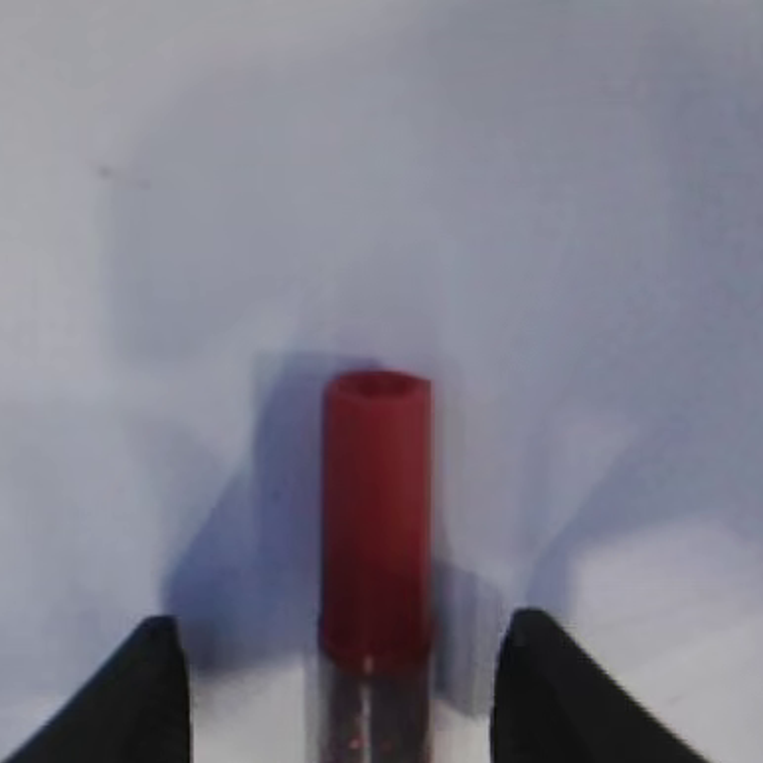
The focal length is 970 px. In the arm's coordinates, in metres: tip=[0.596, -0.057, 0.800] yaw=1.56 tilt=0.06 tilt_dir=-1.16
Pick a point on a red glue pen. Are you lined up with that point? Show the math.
Red glue pen: at (374, 595)
Spot straight below the gripper: (334, 640)
Gap right in the picture ~ 0.005 m
Gap up in the picture ~ 0.012 m
Picture right, in the arm's axes = (cos(yaw), sin(yaw)) = (cos(1.56), sin(1.56)) = (0.011, 1.000)
Picture up, in the arm's axes = (-sin(yaw), cos(yaw)) = (-1.000, 0.011)
Move = gap right * picture right + gap up * picture up = 0.005 * (0.011, 1.000) + 0.012 * (-1.000, 0.011) = (-0.012, 0.005) m
New position = tip + move = (0.596, -0.057) + (-0.012, 0.005) = (0.584, -0.052) m
Distance to move = sqrt((-0.012)**2 + 0.005**2) = 0.013 m
Lined up (within 0.02 m)? 0.013 < 0.02, so yes
